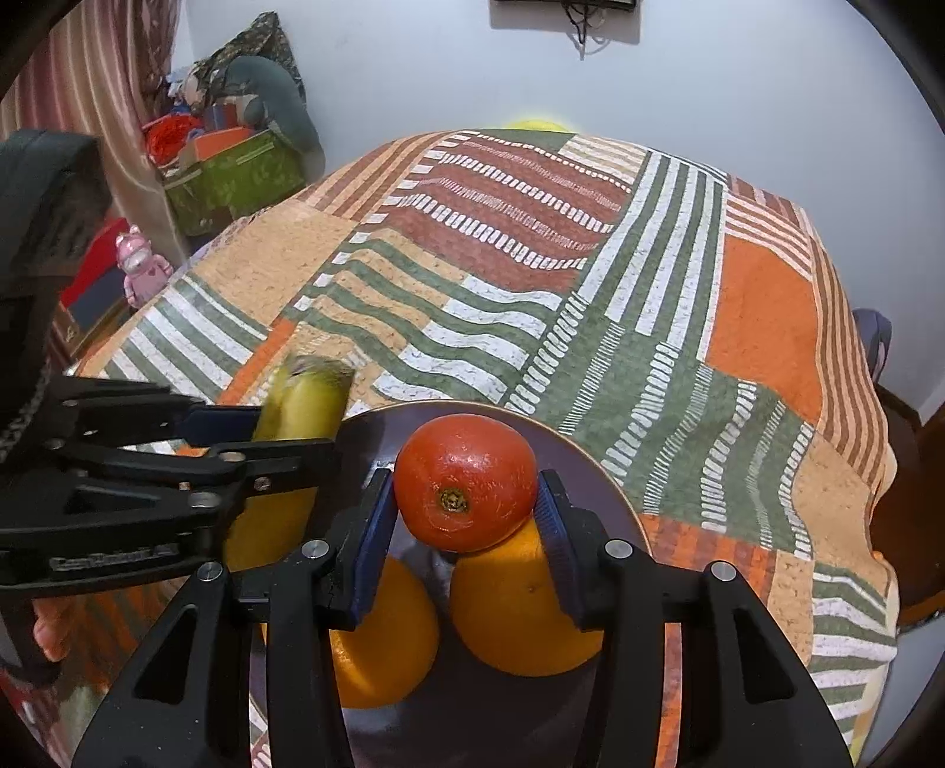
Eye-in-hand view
(1) Taking depth into account, what's the distance between the banana at <310, 390> and the plate at <484, 705>? Answer in meters.
Solution: about 0.148 m
(2) What's the range from the camera to the banana at <310, 390>? Answer in meters.
Solution: about 0.136 m
(3) How broad is the red-orange tomato at <464, 473>? Answer in meters.
Solution: about 0.042 m
(4) Find the distance between the red-orange tomato at <464, 473> and the camera. Answer in meters.
Solution: about 0.097 m
